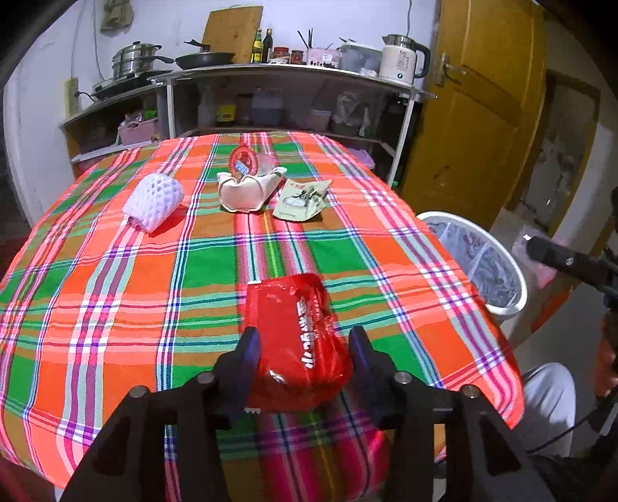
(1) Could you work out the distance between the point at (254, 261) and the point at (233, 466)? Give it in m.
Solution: The real-world distance between the point at (254, 261) and the point at (233, 466) is approximately 0.150 m.
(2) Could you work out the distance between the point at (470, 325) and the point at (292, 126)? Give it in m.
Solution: The real-world distance between the point at (470, 325) and the point at (292, 126) is approximately 1.219 m.
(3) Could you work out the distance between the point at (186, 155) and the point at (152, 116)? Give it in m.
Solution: The real-world distance between the point at (186, 155) and the point at (152, 116) is approximately 0.729 m.
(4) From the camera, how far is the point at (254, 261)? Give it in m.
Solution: The point at (254, 261) is at a depth of 0.191 m.
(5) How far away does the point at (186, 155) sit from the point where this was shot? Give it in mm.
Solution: The point at (186, 155) lies at roughly 354 mm from the camera.
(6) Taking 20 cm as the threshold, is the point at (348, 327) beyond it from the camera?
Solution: No
